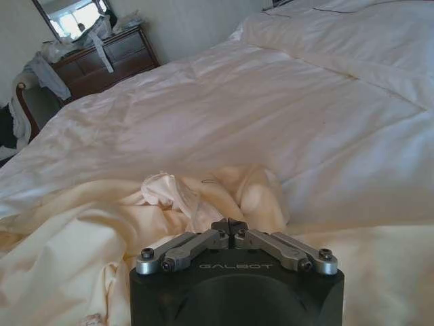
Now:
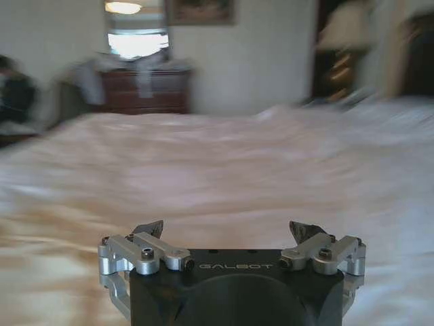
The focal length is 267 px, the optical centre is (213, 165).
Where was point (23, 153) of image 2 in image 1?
[12, 165]
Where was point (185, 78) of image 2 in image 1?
[141, 33]
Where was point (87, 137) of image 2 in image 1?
[68, 127]
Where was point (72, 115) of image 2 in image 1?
[50, 117]
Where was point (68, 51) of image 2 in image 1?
[12, 55]
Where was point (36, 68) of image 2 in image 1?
out of view
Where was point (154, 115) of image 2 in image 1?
[126, 80]
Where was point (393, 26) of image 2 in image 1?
out of view
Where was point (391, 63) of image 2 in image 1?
out of view
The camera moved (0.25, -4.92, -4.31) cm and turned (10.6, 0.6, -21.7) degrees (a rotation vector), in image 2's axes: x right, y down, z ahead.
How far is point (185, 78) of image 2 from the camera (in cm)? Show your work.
In image 1: (141, 33)
Lens distortion: small
With the camera's turn undone = (141, 33) rotated by (-10.6, -0.6, 21.7) degrees = (185, 73)
Shift in y = 73 − 78 = -5 px, too small to triangulate
Depth ≈ 299.0 cm
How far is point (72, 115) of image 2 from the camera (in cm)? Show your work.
In image 1: (50, 117)
Lens distortion: small
With the camera's turn undone = (50, 117) rotated by (-10.6, -0.6, 21.7) degrees = (72, 110)
Shift in y = 110 − 115 = -5 px, too small to triangulate
Depth ≈ 310.1 cm
